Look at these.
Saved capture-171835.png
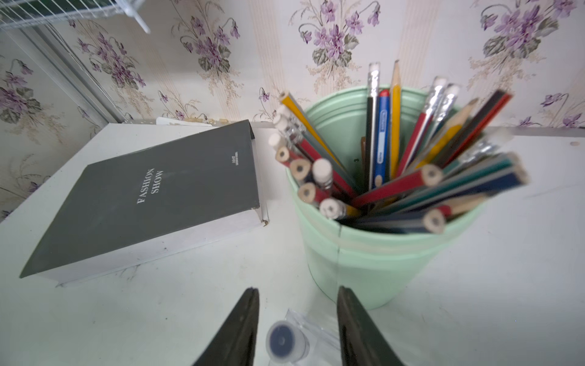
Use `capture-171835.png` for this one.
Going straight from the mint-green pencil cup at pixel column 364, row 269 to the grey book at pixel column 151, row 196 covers 27.3 cm.
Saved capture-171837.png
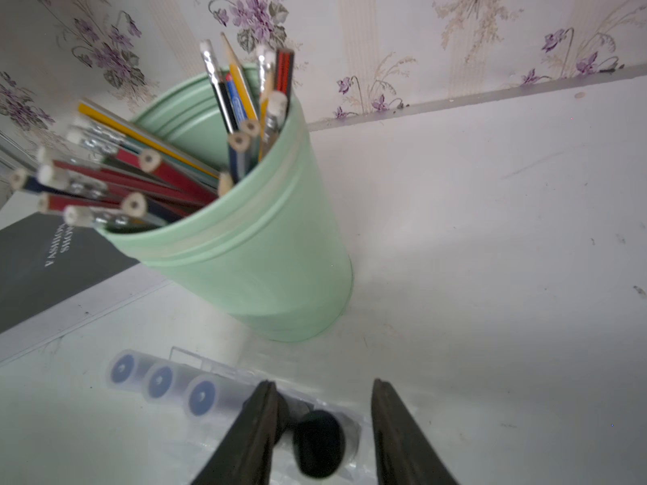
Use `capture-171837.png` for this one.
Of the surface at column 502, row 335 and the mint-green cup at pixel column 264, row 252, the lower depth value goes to the mint-green cup at pixel column 264, row 252.
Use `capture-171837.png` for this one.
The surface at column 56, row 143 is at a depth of 46.9 cm.
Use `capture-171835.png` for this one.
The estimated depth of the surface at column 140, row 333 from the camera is 20.8 cm.
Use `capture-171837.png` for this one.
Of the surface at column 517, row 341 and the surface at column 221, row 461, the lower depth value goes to the surface at column 221, row 461.
